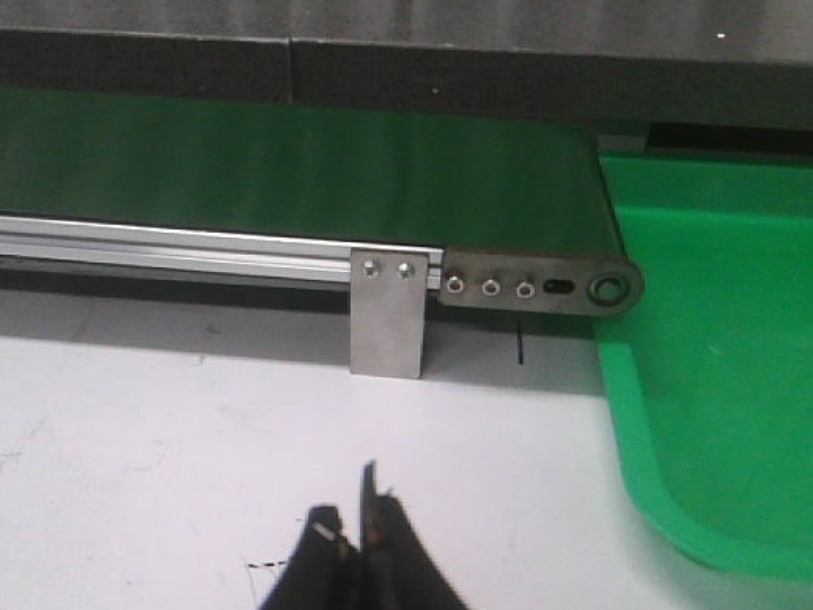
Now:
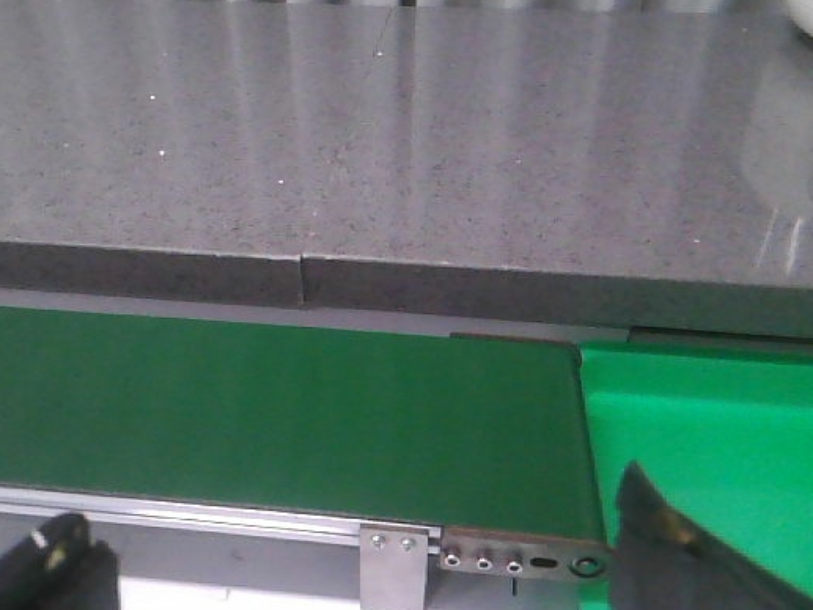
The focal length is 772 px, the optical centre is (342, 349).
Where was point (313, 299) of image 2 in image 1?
[303, 96]
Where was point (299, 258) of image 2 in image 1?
[288, 41]
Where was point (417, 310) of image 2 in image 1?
[417, 108]
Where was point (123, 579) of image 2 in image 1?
[90, 346]
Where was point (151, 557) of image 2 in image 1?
[120, 329]
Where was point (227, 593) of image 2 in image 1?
[201, 359]
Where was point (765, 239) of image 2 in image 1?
[794, 35]
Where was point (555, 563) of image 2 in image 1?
[572, 287]
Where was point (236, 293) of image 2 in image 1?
[219, 88]
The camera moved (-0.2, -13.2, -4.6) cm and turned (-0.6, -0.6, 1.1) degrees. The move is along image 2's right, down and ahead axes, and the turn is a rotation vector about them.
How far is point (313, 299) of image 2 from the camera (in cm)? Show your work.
Match in image 1: (303, 96)
Lens distortion: small
With the camera's turn undone = (303, 96) rotated by (0.6, 0.6, -1.1) degrees = (306, 88)
Parallax in y = 88 - 299 = -211 px
Pixels from centre = 88 - 349 = -261 px
Depth = (focal length * move down - pixels from centre * move ahead) / parallax = (772 * (-13.2) - (-261) * (-4.6)) / (-211) = (-10190.4 - 1200.6) / (-211) = -11391 / (-211) = 54.0 cm
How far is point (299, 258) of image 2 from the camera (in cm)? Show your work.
Match in image 1: (288, 41)
Lens distortion: small
With the camera's turn undone = (288, 41) rotated by (0.6, 0.6, -1.1) degrees = (290, 33)
Parallax in y = 33 - 258 = -225 px
Pixels from centre = 33 - 349 = -316 px
Depth = (focal length * move down - pixels from centre * move ahead) / parallax = (772 * (-13.2) - (-316) * (-4.6)) / (-225) = (-10190.4 - 1453.6) / (-225) = -11644 / (-225) = 51.8 cm
